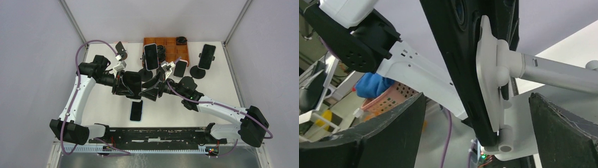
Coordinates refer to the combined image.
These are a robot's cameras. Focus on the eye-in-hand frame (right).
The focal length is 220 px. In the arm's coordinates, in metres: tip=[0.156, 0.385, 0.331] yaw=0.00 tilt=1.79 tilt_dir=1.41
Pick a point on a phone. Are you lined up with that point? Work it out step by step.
Phone: pixel (453, 17)
Going straight down, the gripper lands at: (501, 122)
Error right in the image ≈ 0.024 m (measured in the arm's xy plane; from this camera angle, the point appears left of the landing spot)
Error up in the image ≈ -0.007 m (measured in the arm's xy plane; from this camera angle, the point appears above the landing spot)
Image right, in the arm's axes = (cos(yaw), sin(yaw)) = (cos(0.00), sin(0.00)) = (1.000, 0.000)
Image up, in the arm's axes = (-sin(yaw), cos(yaw)) = (0.000, 1.000)
Move = error right × image right + error up × image up = 0.024 × (1.000, 0.000) + (-0.007) × (0.000, 1.000) = (0.024, -0.007) m
Goal = tip + move = (0.156, 0.385) + (0.024, -0.007) = (0.180, 0.378) m
Length of the move = √(0.024² + (-0.007)²) = 0.025 m
Lined up (within 0.02 m)? 0.025 ≥ 0.02, so no
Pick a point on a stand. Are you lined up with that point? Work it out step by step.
Stand: pixel (554, 74)
Going straight down, the gripper lands at: (501, 122)
Error right in the image ≈ 0.050 m
Error up in the image ≈ 0.011 m
Image right, in the arm's axes = (cos(yaw), sin(yaw)) = (cos(0.00), sin(0.00)) = (1.000, 0.000)
Image up, in the arm's axes = (-sin(yaw), cos(yaw)) = (0.000, 1.000)
Move = error right × image right + error up × image up = 0.050 × (1.000, 0.000) + 0.011 × (0.000, 1.000) = (0.050, 0.011) m
Goal = tip + move = (0.156, 0.385) + (0.050, 0.011) = (0.206, 0.396) m
Length of the move = √(0.050² + 0.011²) = 0.051 m
Lined up (within 0.02 m)? 0.051 ≥ 0.02, so no
